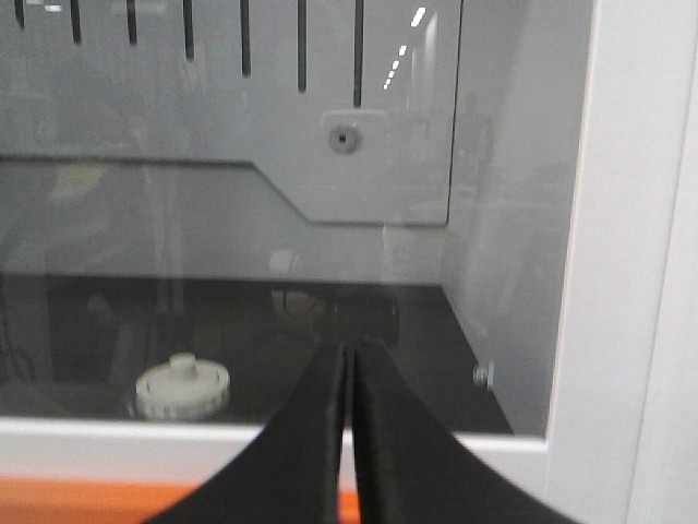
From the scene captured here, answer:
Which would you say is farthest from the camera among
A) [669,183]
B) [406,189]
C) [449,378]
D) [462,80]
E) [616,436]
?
[406,189]

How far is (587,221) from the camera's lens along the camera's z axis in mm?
253

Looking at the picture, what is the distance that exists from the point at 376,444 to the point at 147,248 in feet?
3.397

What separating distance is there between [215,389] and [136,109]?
652 millimetres

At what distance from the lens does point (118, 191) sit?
1.020m

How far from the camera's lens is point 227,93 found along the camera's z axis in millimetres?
948

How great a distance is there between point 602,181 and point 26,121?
1019 mm

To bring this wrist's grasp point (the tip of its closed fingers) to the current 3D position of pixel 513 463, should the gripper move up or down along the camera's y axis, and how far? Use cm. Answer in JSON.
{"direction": "down", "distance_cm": 10.8}

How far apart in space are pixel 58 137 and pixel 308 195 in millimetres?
461

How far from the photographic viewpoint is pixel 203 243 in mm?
1046

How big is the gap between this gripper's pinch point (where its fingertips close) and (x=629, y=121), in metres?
0.201

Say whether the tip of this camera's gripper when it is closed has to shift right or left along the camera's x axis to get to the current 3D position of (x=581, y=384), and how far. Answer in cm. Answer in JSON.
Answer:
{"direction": "right", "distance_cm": 11.5}

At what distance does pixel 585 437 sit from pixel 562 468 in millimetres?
39

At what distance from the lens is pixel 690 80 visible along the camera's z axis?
243 millimetres

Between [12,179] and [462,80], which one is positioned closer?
[462,80]

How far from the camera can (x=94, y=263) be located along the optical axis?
105.9cm

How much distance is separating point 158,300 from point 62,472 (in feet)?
1.842

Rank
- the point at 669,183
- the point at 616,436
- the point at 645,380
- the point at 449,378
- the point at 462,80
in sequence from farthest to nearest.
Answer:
the point at 462,80
the point at 449,378
the point at 616,436
the point at 645,380
the point at 669,183

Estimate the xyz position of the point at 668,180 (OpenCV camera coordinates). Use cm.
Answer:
(14.6, -3.0, 24.9)

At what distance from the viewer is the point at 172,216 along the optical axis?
1.031 m

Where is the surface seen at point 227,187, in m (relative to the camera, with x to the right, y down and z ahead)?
(-0.228, -0.109, 1.011)

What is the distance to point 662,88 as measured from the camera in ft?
0.801

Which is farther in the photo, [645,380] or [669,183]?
[645,380]

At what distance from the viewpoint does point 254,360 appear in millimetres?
625

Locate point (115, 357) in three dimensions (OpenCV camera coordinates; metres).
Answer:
(-0.282, 0.136, 0.652)

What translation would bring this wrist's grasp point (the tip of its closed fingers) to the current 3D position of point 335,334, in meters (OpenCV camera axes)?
(-0.020, 0.100, 0.655)
